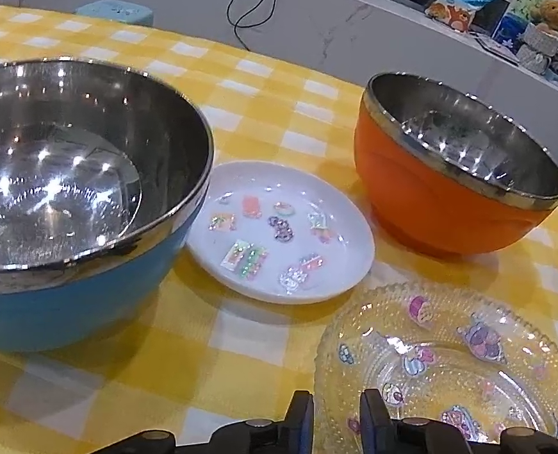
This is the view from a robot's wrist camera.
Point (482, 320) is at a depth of 8.4 in.
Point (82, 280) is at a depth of 4.7 in.
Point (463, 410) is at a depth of 7.0 in.
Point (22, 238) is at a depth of 6.2 in.
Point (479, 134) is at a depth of 11.6 in.
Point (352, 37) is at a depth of 57.6 in.
